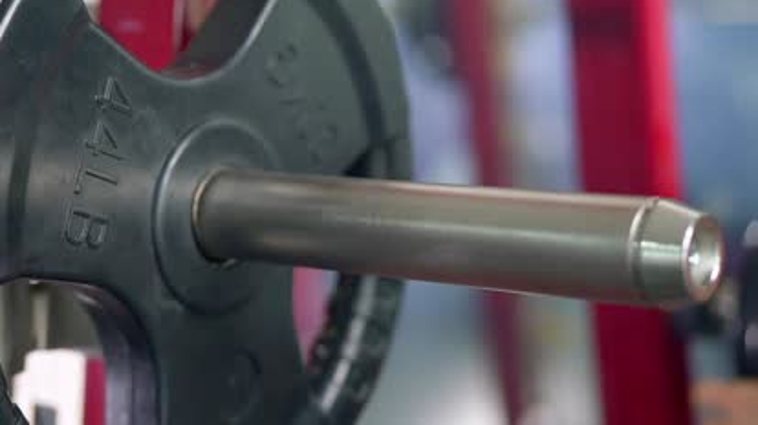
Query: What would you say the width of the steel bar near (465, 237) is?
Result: 4.8 centimetres
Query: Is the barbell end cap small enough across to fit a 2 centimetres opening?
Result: no
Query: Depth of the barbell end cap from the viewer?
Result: 88.5 centimetres
